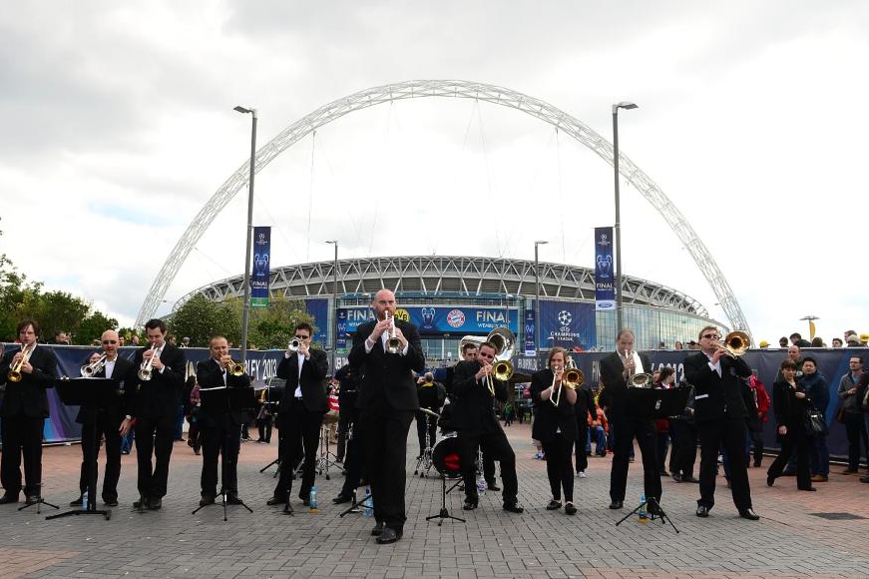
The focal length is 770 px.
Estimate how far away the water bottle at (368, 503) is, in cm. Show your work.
Edge pixels: (369, 487), (369, 516)
Actual size ~ 33.1 cm
Size in the image = 516 - 487 = 29 px
Distance from the camera = focal length * actual size / size in the image = 770 * 33.1 / 29 = 878.9 cm
